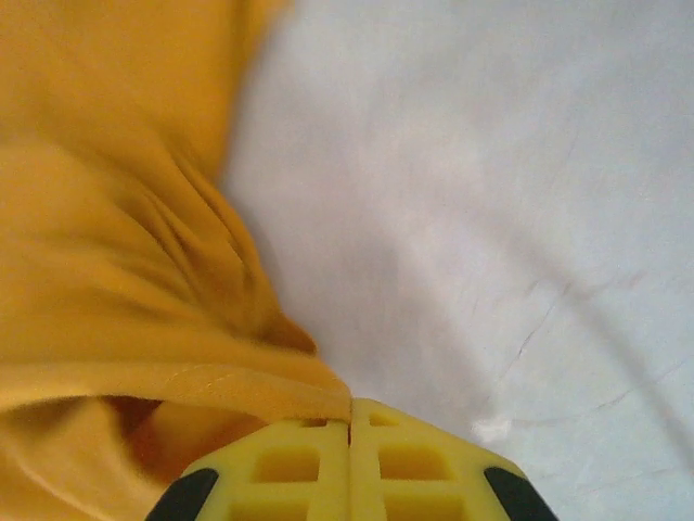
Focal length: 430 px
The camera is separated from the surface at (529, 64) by 0.210 meters.
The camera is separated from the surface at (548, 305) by 0.209 meters.
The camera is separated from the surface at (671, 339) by 0.206 meters.
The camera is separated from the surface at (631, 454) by 0.207 meters.
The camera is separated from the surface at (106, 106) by 0.211 meters.
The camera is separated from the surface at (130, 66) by 0.213 meters.
